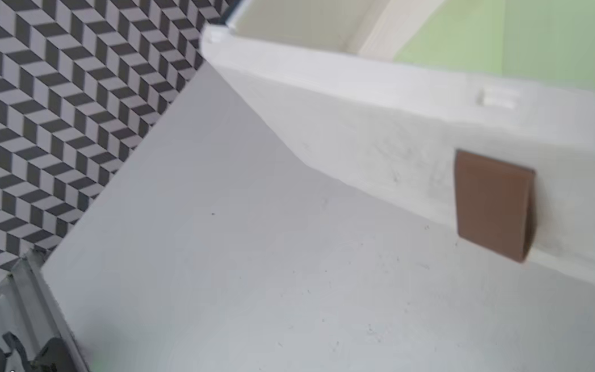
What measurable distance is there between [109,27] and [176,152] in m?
0.21

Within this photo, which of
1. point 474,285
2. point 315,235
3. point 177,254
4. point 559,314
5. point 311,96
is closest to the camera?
point 311,96

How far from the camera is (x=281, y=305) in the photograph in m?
0.35

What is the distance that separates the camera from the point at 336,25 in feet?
0.68

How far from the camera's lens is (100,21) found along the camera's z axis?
589mm

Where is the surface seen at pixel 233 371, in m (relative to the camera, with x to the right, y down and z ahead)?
(-0.056, 0.154, 0.342)

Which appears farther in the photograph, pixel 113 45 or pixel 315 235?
pixel 113 45

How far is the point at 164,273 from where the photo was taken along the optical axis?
1.465 feet

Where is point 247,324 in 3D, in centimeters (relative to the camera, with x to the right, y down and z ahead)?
(-4.4, 12.1, 35.8)

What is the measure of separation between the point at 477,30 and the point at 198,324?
1.116 ft

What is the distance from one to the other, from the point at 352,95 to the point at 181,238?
0.39 m

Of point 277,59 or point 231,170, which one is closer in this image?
point 277,59

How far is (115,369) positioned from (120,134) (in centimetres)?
37.4

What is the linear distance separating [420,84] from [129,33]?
0.63 metres

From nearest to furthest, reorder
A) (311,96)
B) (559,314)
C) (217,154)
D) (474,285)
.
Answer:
(311,96) → (559,314) → (474,285) → (217,154)

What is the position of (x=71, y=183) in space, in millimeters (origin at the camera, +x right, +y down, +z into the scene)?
(-359, -4, 634)

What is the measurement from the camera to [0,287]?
0.60m

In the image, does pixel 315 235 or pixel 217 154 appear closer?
pixel 315 235

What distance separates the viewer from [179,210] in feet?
1.60

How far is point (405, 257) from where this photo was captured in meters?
0.31

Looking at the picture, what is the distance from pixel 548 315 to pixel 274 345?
213 millimetres

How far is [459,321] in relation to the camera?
27.1cm

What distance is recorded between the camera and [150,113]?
682 mm
